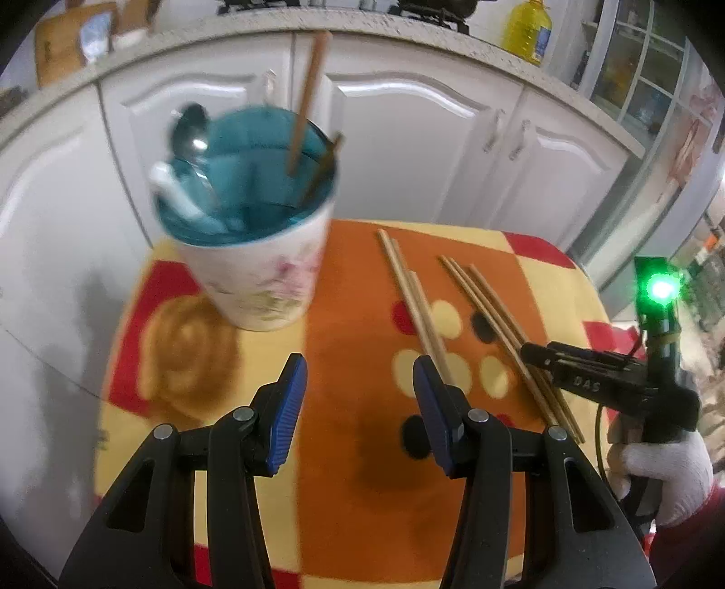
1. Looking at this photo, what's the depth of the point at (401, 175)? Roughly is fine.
roughly 565 millimeters
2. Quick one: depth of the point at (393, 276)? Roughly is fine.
roughly 279 millimeters
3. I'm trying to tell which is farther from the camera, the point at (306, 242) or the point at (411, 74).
the point at (411, 74)
